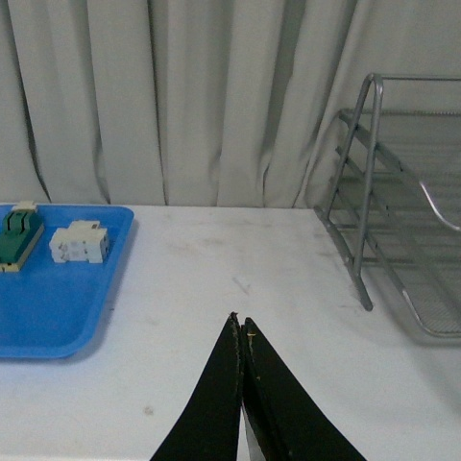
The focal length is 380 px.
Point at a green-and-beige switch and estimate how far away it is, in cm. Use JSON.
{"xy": [14, 239], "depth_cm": 56.8}
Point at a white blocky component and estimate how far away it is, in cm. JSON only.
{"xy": [80, 243], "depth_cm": 55.2}
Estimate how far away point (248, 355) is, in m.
0.082
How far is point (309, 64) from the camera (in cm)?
55.9
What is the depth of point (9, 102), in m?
0.600
